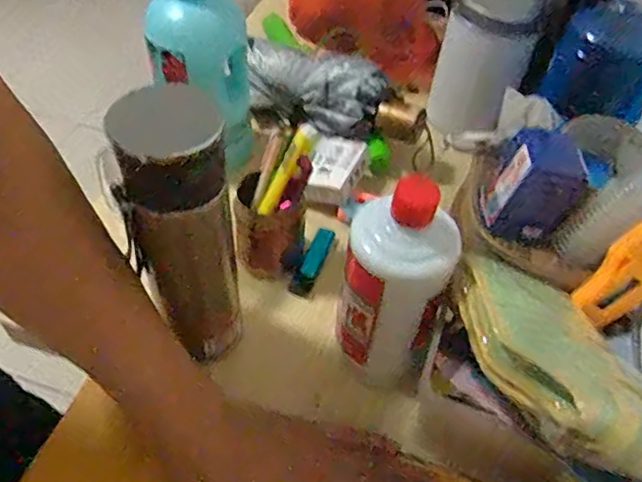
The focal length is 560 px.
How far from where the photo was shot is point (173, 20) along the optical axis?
1.647ft

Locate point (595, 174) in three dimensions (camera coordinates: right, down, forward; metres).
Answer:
(0.203, -0.049, 0.413)

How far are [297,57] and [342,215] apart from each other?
198 millimetres

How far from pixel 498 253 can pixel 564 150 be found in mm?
91

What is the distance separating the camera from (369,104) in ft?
1.991

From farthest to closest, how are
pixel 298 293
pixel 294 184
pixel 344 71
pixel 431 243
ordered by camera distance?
1. pixel 344 71
2. pixel 298 293
3. pixel 294 184
4. pixel 431 243

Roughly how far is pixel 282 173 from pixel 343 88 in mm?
185

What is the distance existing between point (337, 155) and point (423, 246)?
0.802 feet

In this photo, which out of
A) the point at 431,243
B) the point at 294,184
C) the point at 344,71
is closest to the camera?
the point at 431,243

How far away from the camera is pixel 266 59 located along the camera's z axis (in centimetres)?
65.3

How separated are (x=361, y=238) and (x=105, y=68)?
1.115 feet

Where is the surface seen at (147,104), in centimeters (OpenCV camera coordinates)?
(-16.4, -12.8, 52.6)

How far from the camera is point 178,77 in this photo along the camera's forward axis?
20.29 inches

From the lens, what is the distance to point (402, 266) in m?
0.367

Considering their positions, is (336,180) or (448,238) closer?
(448,238)

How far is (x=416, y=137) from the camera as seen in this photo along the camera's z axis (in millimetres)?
614

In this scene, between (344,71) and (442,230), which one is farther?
(344,71)

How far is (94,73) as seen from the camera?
21.75 inches

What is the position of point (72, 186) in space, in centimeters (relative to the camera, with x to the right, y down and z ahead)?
(-15.2, -3.3, 34.2)

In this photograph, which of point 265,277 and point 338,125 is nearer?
point 265,277

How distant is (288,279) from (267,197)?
95mm

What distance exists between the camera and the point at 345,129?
61.7 centimetres

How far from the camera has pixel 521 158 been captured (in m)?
0.404
